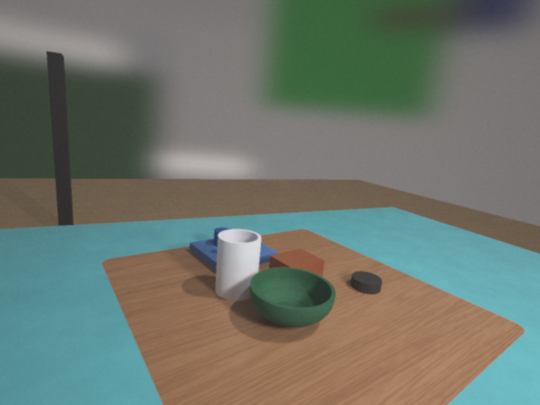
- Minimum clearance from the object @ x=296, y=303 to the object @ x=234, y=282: 0.009 m
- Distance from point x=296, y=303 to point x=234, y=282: 0.085 m
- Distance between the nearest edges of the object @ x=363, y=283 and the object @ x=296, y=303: 0.084 m
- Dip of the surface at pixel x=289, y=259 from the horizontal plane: 0 degrees
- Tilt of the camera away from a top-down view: 77 degrees
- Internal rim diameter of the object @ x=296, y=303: 0.094 m
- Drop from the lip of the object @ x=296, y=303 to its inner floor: 0.036 m
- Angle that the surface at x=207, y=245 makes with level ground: 1 degree
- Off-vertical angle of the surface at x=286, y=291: 47 degrees
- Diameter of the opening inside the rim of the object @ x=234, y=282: 0.050 m
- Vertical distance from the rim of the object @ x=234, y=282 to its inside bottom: 0.077 m
